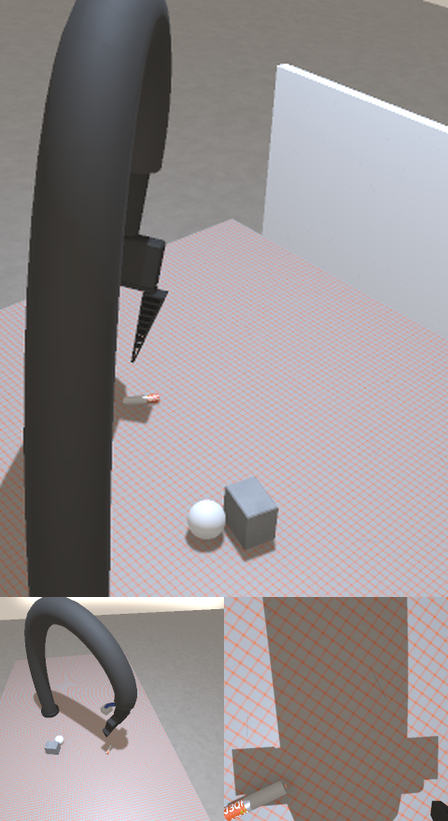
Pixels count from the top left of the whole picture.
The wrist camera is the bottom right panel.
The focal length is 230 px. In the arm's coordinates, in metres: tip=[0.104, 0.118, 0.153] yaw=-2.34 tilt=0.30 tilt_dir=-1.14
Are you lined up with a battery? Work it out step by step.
Battery: at (255, 800)
Spot straight below the gripper: (323, 767)
Error right in the picture ≈ -0.047 m
Error up in the picture ≈ -0.018 m
Picture right, in the arm's axes = (cos(yaw), sin(yaw)) = (cos(-2.34), sin(-2.34)) = (-0.696, -0.718)
Picture up, in the arm's axes = (-sin(yaw), cos(yaw)) = (0.718, -0.696)
Move = error right × picture right + error up × picture up = -0.047 × (-0.696, -0.718) + (-0.018) × (0.718, -0.696) = (0.020, 0.046) m
Target = tip + move = (0.104, 0.118) + (0.020, 0.046) = (0.124, 0.164) m
Length of the move = √(0.020² + 0.046²) = 0.050 m
Lined up (within 0.02 m)? 0.050 ≥ 0.02, so no
